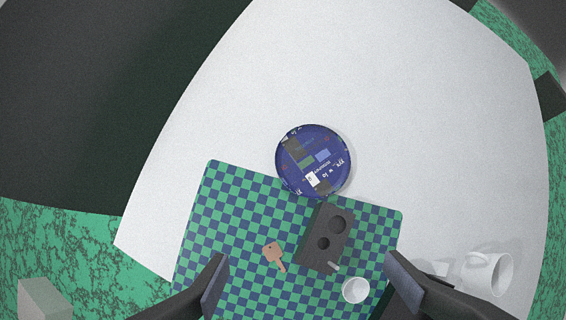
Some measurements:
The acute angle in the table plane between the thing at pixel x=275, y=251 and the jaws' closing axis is 61 deg.
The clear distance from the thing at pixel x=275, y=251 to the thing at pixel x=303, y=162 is 0.08 m.
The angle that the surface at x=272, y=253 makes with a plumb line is 90 deg.
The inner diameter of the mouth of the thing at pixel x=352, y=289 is 0.04 m.
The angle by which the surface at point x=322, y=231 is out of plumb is 90 deg.
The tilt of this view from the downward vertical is 16 deg.
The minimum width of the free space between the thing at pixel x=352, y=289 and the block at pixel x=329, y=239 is 0.04 m.
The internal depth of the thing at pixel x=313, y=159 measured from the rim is 0.01 m.
